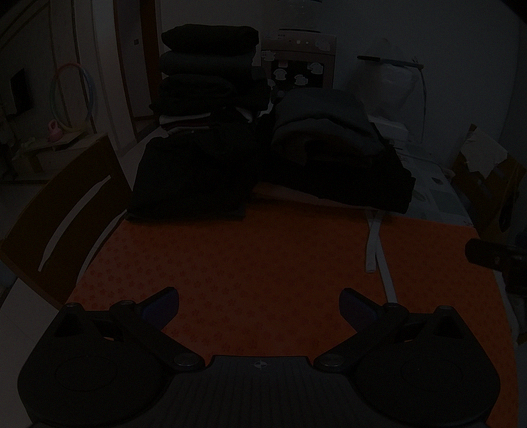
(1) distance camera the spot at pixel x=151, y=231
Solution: approx. 0.435 m
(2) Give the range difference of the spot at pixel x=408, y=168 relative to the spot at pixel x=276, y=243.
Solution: approx. 0.219 m
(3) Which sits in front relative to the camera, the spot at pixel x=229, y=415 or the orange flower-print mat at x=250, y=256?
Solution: the spot at pixel x=229, y=415
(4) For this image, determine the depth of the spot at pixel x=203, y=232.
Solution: approx. 0.433 m
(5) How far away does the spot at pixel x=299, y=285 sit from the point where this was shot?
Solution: approx. 0.356 m
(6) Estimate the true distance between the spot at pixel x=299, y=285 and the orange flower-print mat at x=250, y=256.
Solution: approx. 0.092 m
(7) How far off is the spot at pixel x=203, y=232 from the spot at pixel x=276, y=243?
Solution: approx. 0.130 m
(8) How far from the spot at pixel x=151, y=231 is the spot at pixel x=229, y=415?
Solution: approx. 0.443 m
